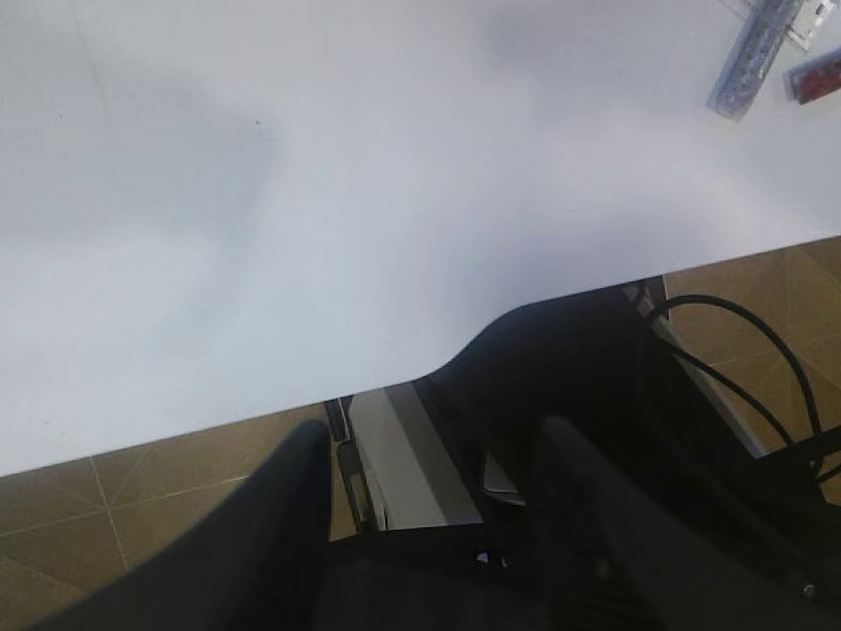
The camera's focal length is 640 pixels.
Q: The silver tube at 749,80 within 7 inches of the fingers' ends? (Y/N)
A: N
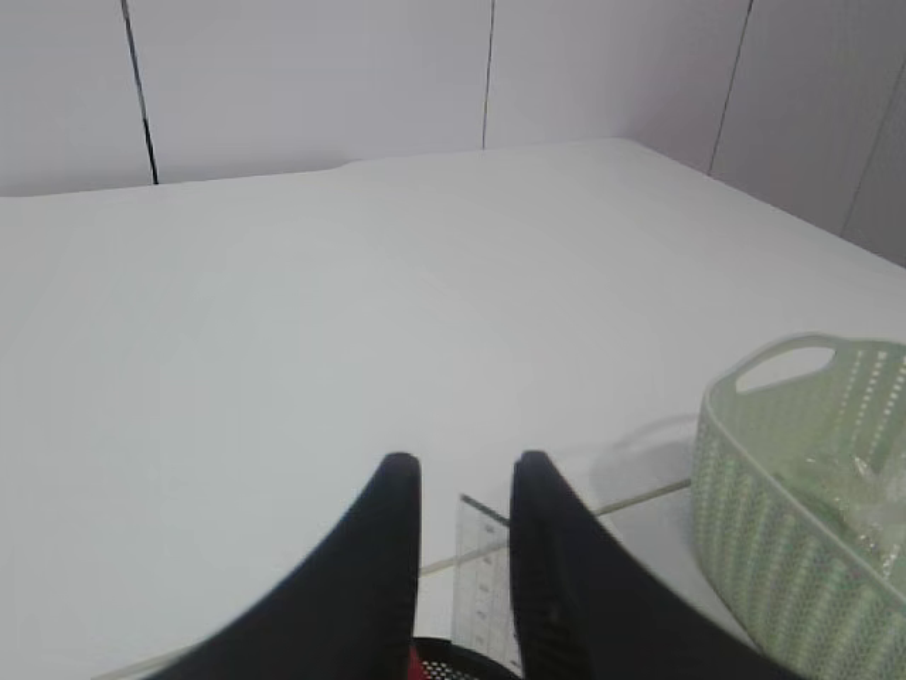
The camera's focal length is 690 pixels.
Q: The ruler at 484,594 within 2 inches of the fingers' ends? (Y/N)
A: N
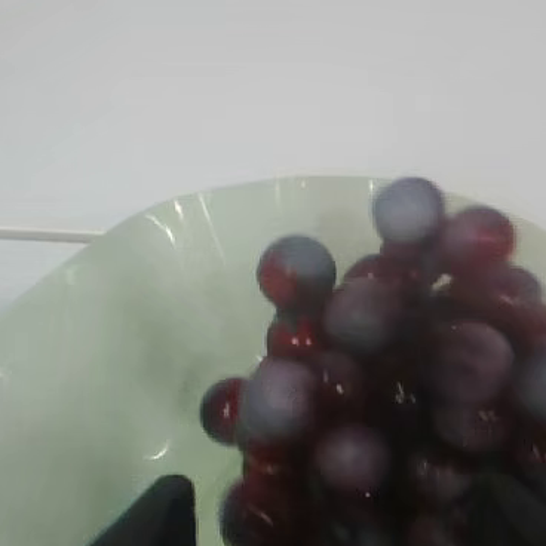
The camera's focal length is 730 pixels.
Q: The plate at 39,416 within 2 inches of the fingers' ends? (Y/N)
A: N
